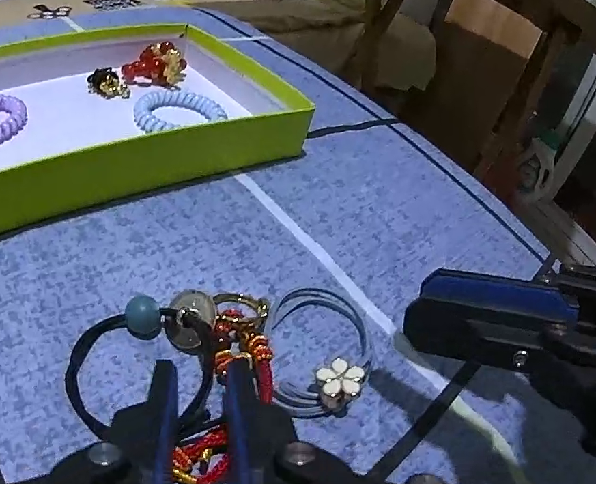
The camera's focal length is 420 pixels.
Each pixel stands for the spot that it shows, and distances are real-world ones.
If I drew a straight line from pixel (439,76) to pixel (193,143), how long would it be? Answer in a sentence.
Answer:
The distance of pixel (439,76) from pixel (193,143) is about 47.5 inches.
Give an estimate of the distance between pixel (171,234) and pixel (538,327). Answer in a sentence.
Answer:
The real-world distance between pixel (171,234) and pixel (538,327) is approximately 5.6 inches.
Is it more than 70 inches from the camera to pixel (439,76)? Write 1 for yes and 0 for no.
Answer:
0
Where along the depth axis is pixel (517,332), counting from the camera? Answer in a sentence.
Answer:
The range from the camera to pixel (517,332) is 4.3 inches.
